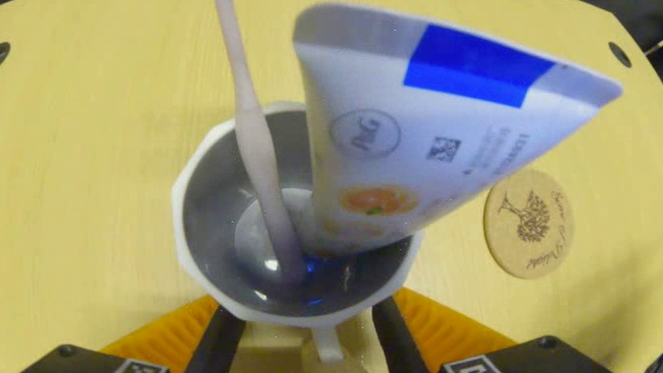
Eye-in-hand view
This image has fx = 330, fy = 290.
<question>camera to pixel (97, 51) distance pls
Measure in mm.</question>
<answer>238mm.</answer>
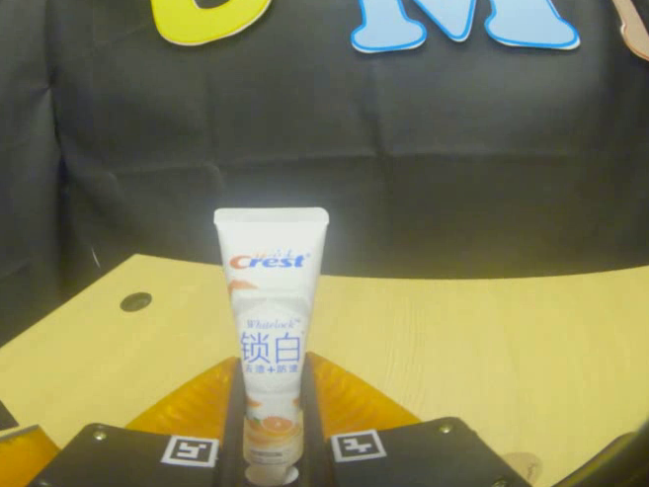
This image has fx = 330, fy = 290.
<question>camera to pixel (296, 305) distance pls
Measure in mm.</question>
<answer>110mm.</answer>
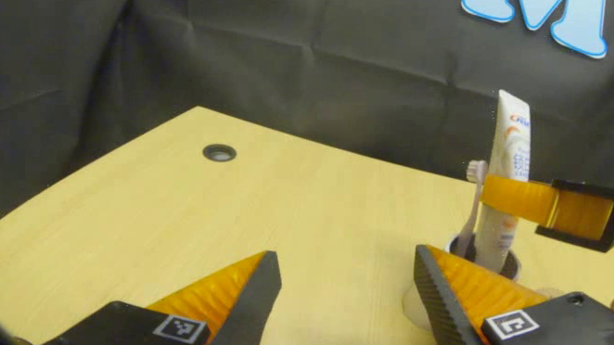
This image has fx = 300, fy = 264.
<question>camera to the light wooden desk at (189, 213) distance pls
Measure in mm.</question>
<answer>456mm.</answer>
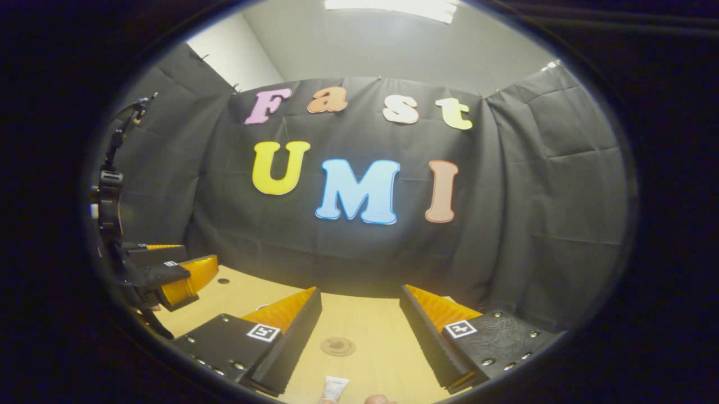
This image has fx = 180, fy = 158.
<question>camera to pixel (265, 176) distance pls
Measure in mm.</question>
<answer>806mm.</answer>
